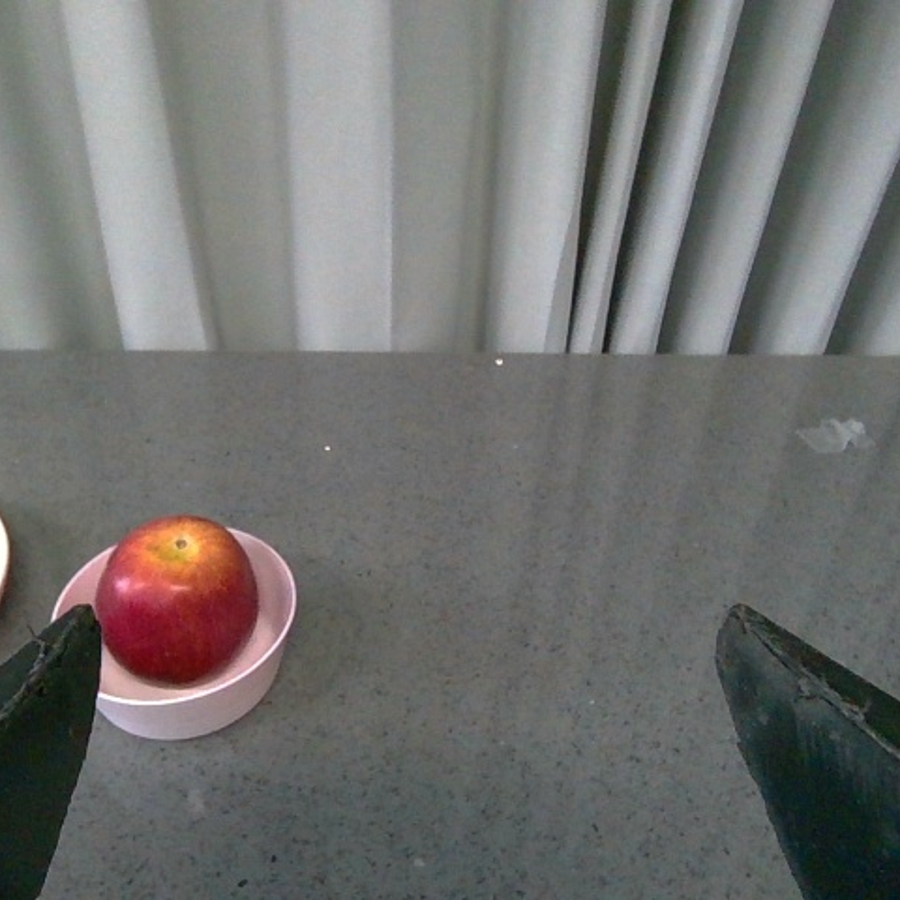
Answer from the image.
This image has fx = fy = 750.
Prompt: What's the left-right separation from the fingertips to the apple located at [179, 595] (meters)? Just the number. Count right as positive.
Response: -0.085

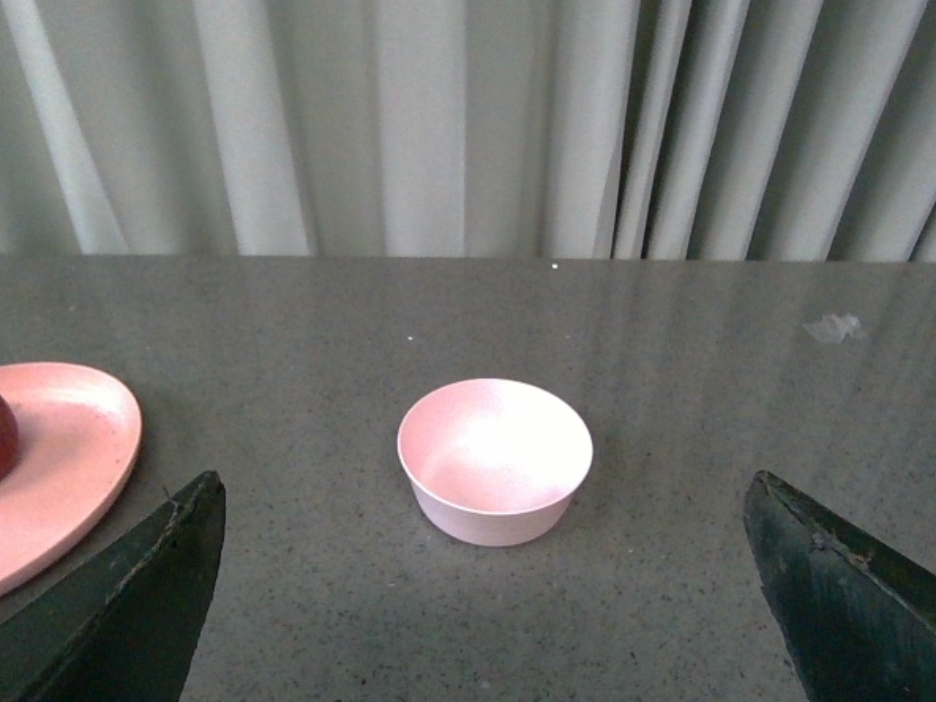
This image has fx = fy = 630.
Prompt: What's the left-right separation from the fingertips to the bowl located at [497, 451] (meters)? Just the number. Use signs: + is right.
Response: 0.038

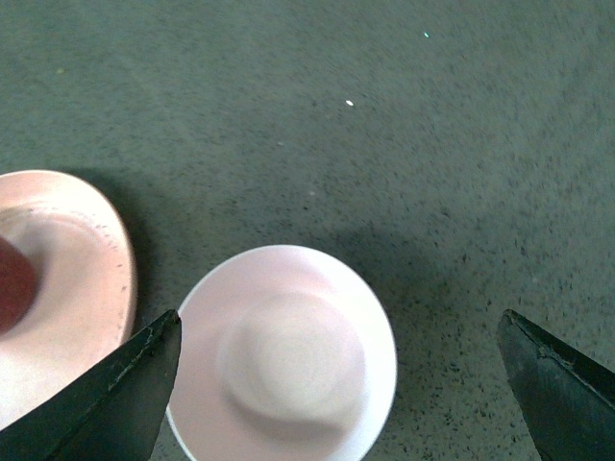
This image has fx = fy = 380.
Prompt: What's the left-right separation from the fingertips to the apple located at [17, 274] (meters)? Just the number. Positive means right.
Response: -0.208

